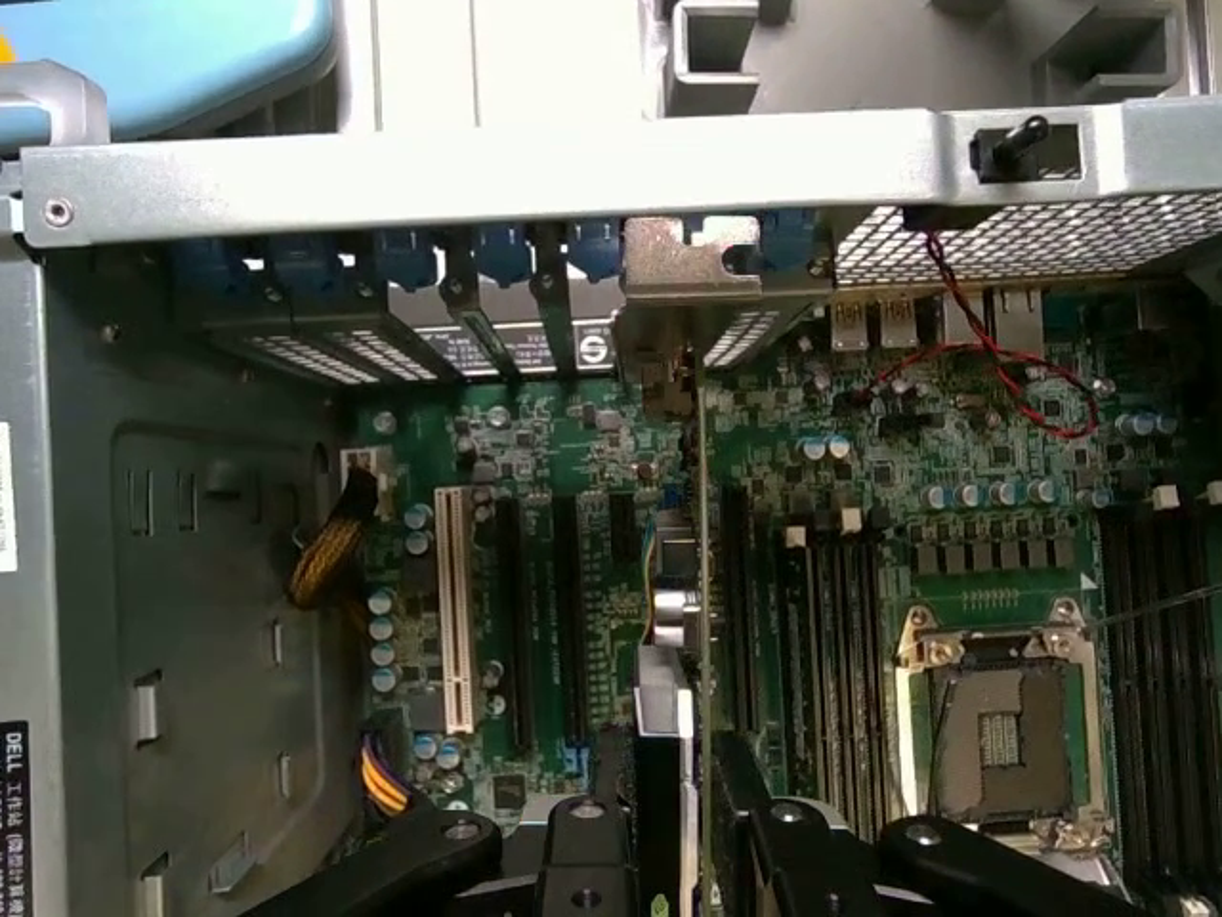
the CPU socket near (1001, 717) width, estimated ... 0.076 metres
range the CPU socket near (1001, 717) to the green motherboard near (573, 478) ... 0.182 metres
